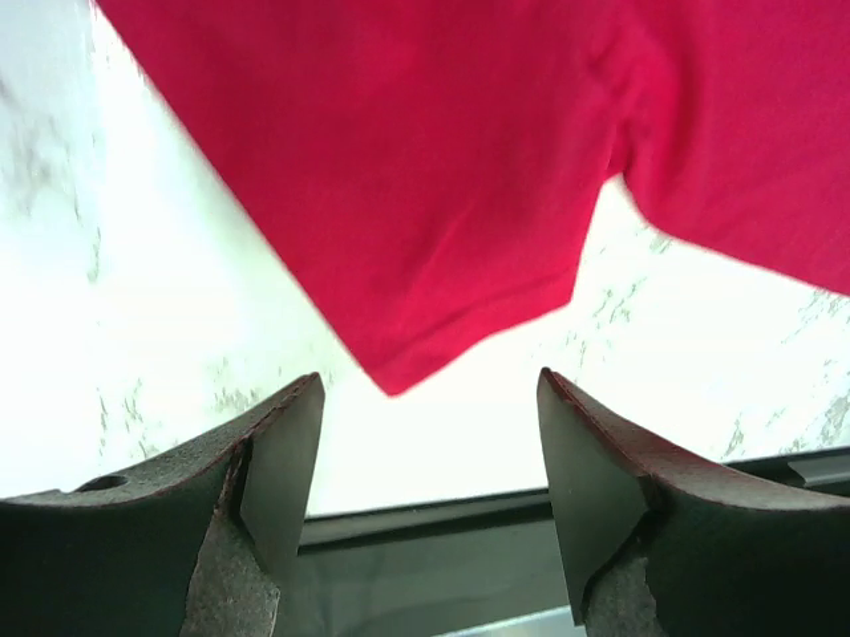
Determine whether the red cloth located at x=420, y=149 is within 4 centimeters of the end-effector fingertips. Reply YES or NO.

NO

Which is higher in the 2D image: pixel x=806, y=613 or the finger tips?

the finger tips

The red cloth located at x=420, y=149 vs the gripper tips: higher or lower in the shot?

higher

